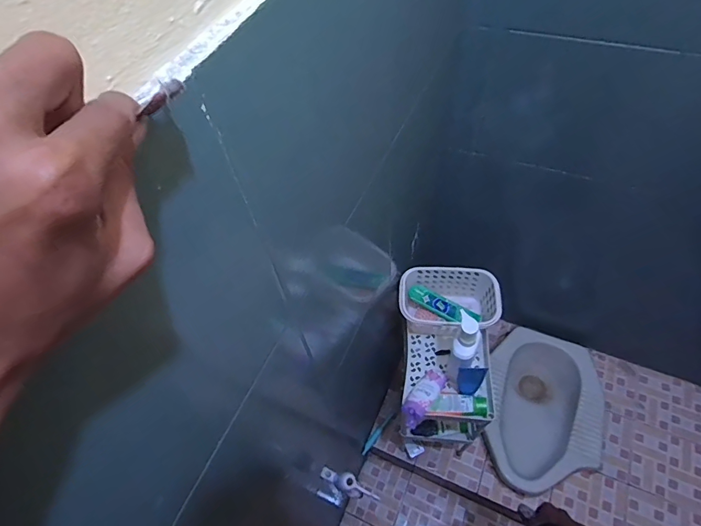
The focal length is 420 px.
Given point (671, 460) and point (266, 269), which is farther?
point (671, 460)

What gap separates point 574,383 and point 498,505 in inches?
19.38

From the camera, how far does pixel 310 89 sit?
1.011m

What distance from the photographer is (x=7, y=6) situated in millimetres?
157

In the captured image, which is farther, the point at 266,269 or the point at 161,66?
the point at 266,269

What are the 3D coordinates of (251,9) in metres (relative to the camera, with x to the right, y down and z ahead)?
(-0.064, -0.162, 0.267)

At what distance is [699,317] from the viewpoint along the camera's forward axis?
1.335 meters

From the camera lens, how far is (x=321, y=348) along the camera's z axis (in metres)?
1.130

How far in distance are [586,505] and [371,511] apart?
68.2cm

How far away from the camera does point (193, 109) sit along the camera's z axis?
3.141 feet

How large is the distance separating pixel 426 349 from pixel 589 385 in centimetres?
77.0

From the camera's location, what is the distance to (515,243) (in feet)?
5.133

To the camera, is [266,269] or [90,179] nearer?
[90,179]

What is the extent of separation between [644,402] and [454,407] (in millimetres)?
900

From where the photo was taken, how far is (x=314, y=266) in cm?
109.9

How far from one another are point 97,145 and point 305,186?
3.191 ft

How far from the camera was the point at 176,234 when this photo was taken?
969 millimetres

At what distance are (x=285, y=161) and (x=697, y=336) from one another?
1.439 metres

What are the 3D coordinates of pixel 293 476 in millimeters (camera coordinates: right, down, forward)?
(-205, 771, 1509)

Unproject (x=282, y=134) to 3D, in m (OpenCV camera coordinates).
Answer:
(-0.171, -0.321, 1.048)

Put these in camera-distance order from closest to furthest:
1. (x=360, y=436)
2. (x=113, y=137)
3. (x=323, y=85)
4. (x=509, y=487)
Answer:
1. (x=113, y=137)
2. (x=323, y=85)
3. (x=509, y=487)
4. (x=360, y=436)

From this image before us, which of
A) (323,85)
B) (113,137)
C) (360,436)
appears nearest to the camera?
(113,137)

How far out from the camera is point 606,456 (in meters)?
1.338
